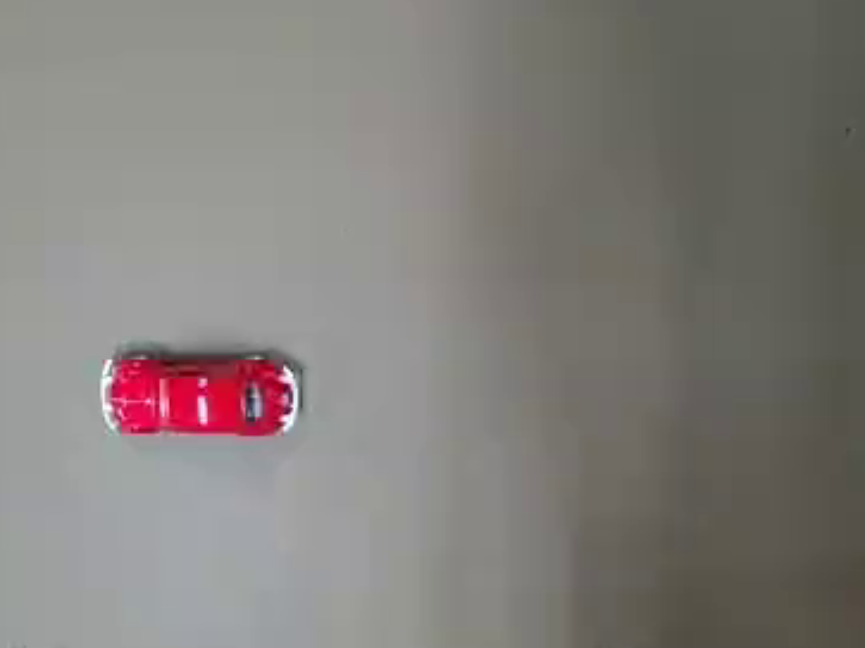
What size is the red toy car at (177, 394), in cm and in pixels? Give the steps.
Real span ≈ 11.6 cm
Edge pixels: (103, 393), (298, 397)
Span in pixels = √((298 − 103)² + (397 − 393)²) = 195 px
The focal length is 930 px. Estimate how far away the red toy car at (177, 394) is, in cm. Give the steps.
Distance = focal length × real span / span in pixels = 930 × 11.6 / 195 = 55.3 cm
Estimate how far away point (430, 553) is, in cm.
58.0
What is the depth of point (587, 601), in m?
0.586
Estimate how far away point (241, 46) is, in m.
0.528
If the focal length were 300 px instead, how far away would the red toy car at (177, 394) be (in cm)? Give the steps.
Distance = focal length × real span / span in pixels = 300 × 11.6 / 195 = 17.8 cm
